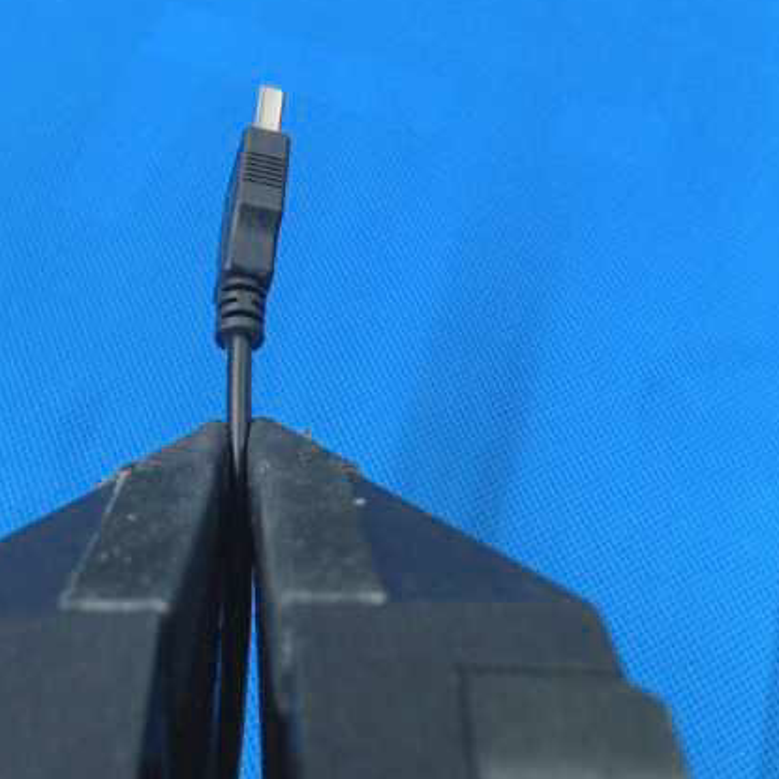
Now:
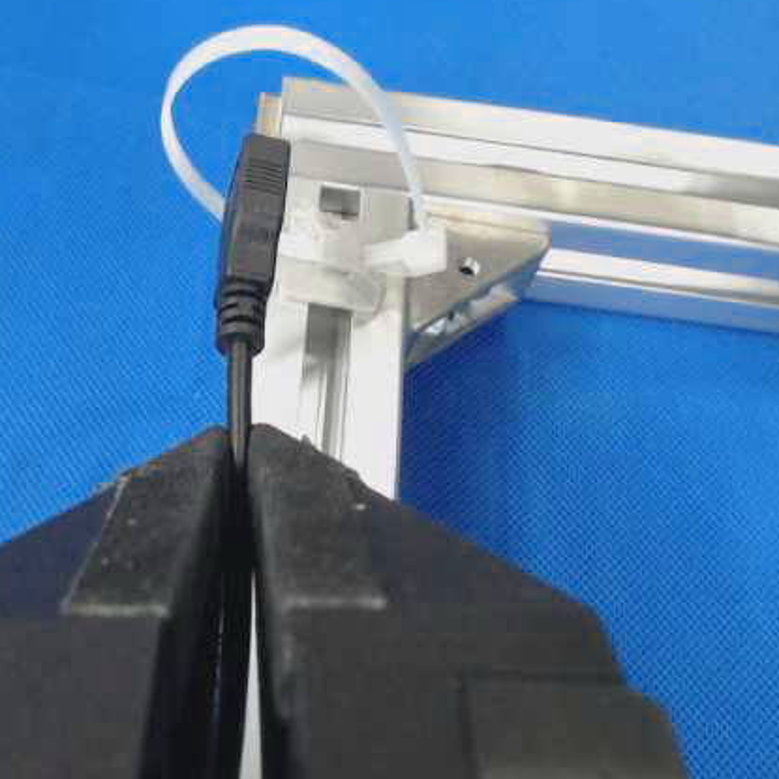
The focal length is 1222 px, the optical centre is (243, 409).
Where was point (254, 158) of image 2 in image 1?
moved
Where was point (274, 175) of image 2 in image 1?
moved
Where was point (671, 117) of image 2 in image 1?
out of view
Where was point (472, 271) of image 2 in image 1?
out of view
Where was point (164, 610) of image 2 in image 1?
on the gripper
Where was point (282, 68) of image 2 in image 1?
out of view
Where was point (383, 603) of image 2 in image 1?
on the gripper
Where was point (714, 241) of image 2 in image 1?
out of view
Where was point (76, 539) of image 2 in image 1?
on the gripper
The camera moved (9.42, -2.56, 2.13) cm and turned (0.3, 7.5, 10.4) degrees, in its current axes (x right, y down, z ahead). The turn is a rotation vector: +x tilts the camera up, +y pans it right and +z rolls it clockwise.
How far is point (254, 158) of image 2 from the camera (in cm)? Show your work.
Match in image 1: it moved, so can't triangulate
Depth ≈ 16.0 cm
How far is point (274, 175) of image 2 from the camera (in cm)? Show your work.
Match in image 1: it moved, so can't triangulate
Depth ≈ 15.8 cm
